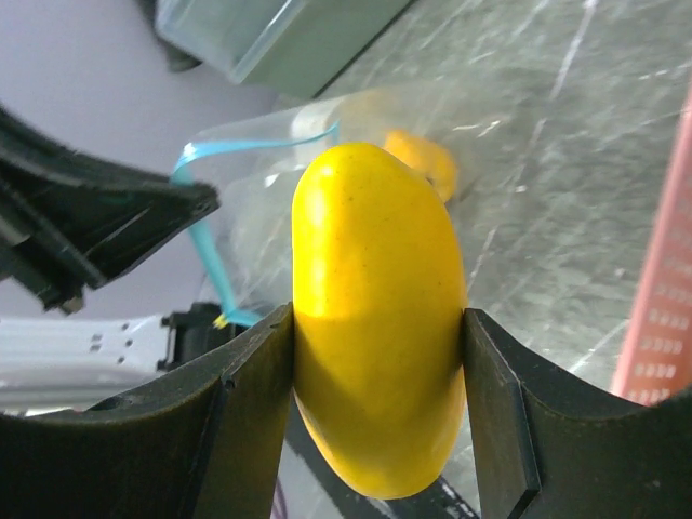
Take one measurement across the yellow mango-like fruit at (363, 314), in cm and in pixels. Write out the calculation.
Actual size ≈ 4.7 cm
Endpoints: (294, 315), (462, 313)
Apparent size = √((462 − 294)² + (315 − 313)²) = 168 px
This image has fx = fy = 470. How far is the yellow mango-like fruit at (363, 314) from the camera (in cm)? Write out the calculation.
Depth = focal length × actual size ÷ apparent size = 470 × 4.7 ÷ 168 = 13.1 cm
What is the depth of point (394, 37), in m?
0.563
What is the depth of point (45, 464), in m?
0.046
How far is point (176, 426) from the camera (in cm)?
6.5
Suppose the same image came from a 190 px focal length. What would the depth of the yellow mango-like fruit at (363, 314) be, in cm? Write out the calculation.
Depth = focal length × actual size ÷ apparent size = 190 × 4.7 ÷ 168 = 5.3 cm
